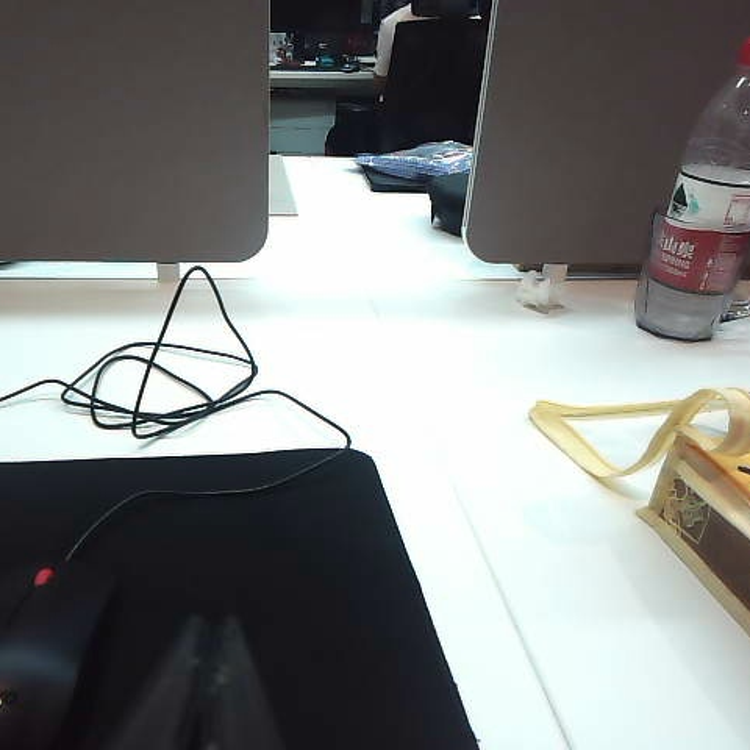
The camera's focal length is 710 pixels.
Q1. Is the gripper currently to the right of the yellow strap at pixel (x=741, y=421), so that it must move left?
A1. No

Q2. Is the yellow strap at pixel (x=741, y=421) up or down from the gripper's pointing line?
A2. Down

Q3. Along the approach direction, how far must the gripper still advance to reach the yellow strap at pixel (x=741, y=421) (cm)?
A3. 21.7 cm

